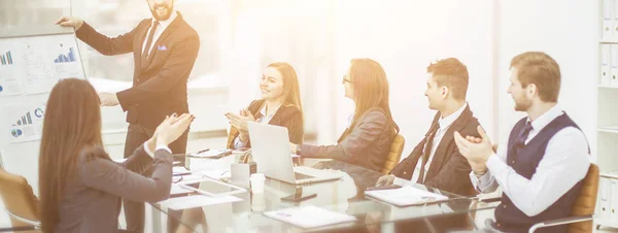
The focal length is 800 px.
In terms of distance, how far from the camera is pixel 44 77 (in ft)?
14.9

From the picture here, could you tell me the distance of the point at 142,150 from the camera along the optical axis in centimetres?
323

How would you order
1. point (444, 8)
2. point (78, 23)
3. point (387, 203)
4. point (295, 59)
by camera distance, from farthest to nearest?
point (295, 59) > point (444, 8) > point (78, 23) > point (387, 203)

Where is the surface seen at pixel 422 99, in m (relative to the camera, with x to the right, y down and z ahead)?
(0.89, -0.13, 6.26)

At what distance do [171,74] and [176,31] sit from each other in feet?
0.91

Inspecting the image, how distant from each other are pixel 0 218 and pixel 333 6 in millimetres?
3250

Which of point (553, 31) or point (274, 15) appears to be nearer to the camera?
point (553, 31)

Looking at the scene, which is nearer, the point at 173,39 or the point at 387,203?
the point at 387,203

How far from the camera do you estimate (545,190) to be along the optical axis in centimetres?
284

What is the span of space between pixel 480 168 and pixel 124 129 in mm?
3678

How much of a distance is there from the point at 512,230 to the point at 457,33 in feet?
9.88

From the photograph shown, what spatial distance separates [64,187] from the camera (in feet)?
9.17

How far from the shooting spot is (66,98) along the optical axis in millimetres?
2756

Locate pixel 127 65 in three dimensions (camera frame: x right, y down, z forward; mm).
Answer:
(-1391, -390, 6156)

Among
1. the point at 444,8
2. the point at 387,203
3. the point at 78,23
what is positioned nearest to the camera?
the point at 387,203

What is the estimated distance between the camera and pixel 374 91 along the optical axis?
4.37 m

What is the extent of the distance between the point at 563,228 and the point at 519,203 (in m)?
0.23

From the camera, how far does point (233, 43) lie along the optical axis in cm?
655

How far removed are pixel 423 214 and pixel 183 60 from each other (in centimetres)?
238

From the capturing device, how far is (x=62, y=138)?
276 cm

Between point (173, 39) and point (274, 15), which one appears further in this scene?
point (274, 15)

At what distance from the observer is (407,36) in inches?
251

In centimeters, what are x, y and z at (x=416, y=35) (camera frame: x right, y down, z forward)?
(84, -63, 628)
